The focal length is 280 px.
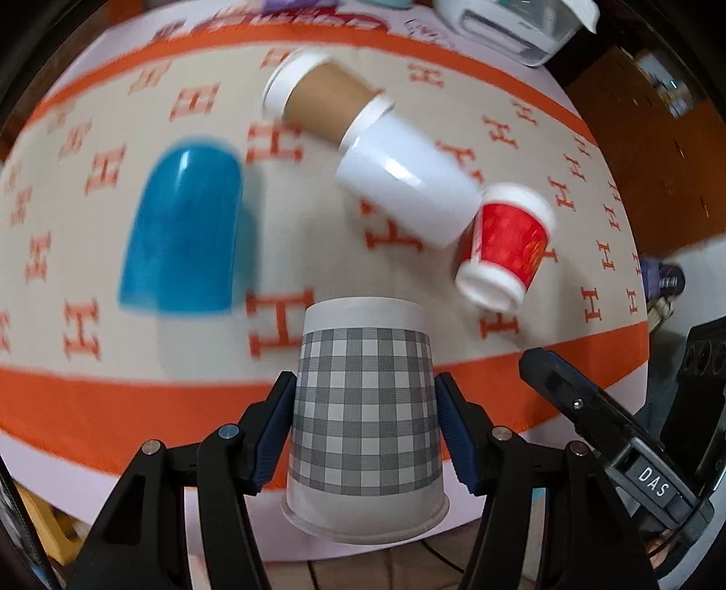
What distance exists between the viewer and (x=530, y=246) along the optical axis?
0.527 ft

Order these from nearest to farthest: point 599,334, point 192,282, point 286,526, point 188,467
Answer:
1. point 188,467
2. point 192,282
3. point 286,526
4. point 599,334

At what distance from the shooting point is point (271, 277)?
17.7 cm

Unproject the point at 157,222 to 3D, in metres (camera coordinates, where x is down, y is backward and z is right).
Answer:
(-0.044, -0.110, -0.104)

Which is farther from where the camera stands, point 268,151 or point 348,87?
point 268,151

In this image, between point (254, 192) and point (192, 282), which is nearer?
point (192, 282)

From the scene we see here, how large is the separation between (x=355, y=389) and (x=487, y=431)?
0.153ft

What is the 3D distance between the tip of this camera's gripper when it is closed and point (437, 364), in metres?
0.085

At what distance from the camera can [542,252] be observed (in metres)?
0.169

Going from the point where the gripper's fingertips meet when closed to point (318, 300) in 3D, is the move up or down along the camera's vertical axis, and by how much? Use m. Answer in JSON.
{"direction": "up", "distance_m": 0.040}

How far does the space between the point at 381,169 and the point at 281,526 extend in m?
0.256

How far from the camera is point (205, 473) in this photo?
0.062 m

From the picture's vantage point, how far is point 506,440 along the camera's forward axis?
0.073m

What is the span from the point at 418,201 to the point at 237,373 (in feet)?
0.523

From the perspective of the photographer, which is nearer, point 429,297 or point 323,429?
point 323,429

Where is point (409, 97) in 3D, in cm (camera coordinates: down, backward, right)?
(-22.5, -23.4, 5.2)

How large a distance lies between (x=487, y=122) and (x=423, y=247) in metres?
0.212

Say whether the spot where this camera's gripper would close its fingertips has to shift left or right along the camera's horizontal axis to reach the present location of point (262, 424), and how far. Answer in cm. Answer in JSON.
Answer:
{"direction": "left", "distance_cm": 3.2}

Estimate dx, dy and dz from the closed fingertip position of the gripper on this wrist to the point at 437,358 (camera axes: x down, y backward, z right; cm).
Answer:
(0.2, -6.5, 5.5)

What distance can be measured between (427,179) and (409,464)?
15.7cm

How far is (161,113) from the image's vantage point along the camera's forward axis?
0.552 ft

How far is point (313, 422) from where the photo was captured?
0.287 ft

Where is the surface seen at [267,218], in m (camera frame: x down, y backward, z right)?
(-0.062, -0.181, -0.066)

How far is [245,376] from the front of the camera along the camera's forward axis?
16.4cm

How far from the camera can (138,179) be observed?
158 millimetres

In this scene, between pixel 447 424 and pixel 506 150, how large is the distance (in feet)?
1.014

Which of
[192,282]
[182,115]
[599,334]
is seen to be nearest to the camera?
[192,282]
